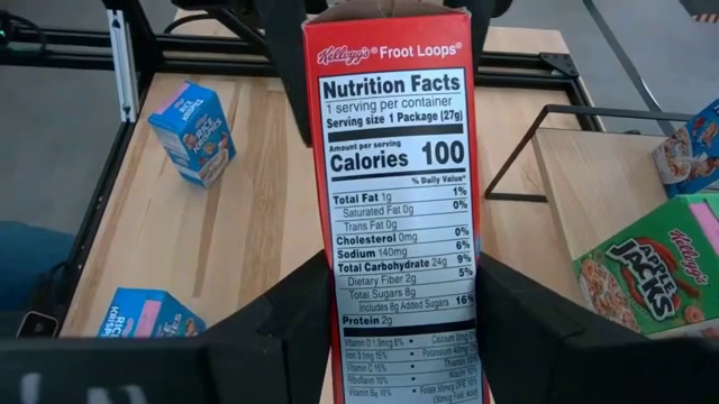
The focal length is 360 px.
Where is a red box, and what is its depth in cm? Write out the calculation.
Location: (388, 48)
Opposite edges: (319, 206), (479, 196)
Size in pixels = √((479 - 319)² + (206 - 196)²) = 160 px
Actual size ≈ 4.1 cm
Depth = focal length × actual size / size in pixels = 360 × 4.1 / 160 = 9.2 cm
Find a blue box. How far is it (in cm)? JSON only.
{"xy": [688, 153], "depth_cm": 35.8}
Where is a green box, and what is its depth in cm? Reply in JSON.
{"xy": [647, 274], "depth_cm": 25.0}
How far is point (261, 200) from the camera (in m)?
0.506
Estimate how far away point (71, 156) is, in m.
1.418
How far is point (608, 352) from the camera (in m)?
0.049
